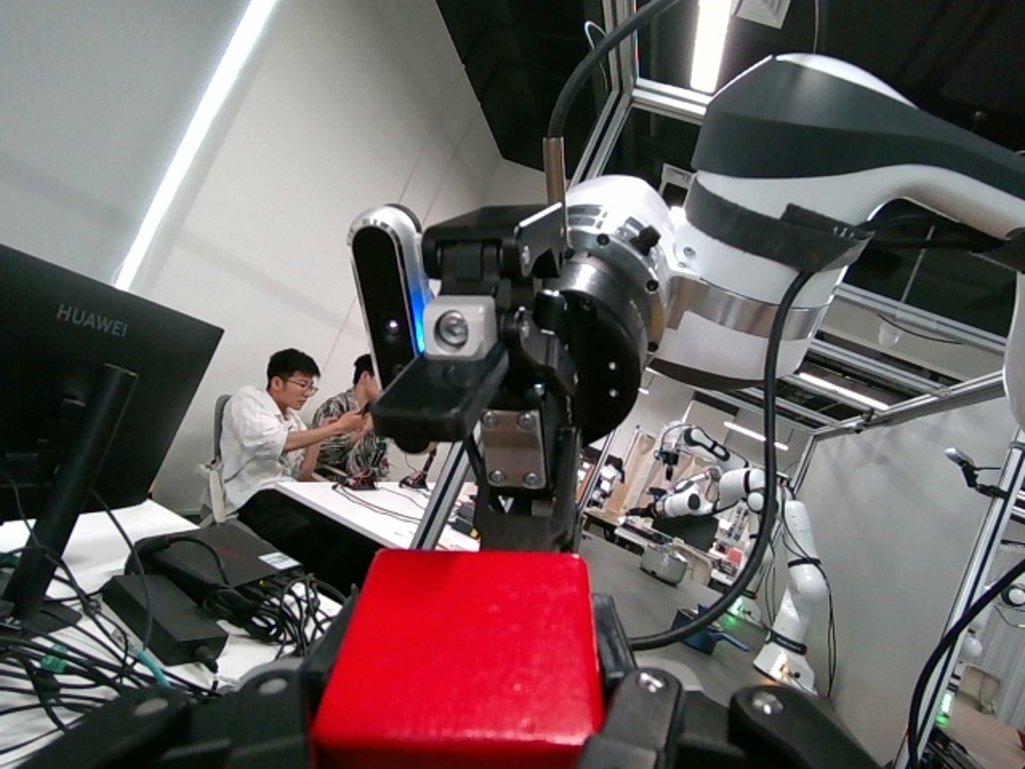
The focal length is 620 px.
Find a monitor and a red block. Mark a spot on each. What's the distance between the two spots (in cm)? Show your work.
Monitor: at (101, 364), depth ≈ 80.1 cm
Red block: at (468, 664), depth ≈ 11.9 cm
Gap across the image ≈ 53.9 cm
Depth gap = 80.1 - 11.9 = 68.2 cm
Straight-line distance = sqrt(gap across the image^2 + depth gap^2) = sqrt(53.9^2 + 68.2^2) = 86.9 cm
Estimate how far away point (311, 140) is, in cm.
312.7
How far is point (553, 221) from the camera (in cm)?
21.8
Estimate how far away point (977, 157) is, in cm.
27.8
